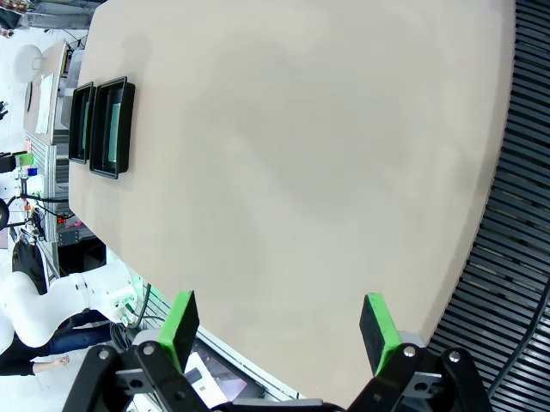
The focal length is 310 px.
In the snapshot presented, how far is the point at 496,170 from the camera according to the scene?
0.197 metres

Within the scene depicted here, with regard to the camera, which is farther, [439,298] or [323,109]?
[323,109]

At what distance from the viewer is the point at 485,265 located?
0.680 ft

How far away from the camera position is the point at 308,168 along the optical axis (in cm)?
31.8

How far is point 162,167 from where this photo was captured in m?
0.464

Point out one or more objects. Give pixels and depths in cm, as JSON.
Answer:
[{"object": "trays", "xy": [101, 128], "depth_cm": 56.5}]

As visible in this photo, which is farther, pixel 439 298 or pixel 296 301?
pixel 296 301

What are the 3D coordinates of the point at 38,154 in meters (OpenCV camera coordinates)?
(-1.511, -0.384, 1.524)

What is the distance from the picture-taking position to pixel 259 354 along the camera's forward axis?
390 mm

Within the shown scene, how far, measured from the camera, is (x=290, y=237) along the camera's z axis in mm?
341

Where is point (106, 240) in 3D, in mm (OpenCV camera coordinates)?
(-384, 61, 627)

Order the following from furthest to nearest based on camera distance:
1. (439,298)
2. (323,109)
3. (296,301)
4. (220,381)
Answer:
(220,381) → (296,301) → (323,109) → (439,298)

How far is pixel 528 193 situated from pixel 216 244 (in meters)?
0.364

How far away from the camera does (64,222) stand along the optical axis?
5.483 feet

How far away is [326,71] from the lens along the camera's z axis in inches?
11.46

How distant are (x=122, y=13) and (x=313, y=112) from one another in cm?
55.9

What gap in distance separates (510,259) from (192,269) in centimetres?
40.8

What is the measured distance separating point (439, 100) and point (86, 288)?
88.2cm
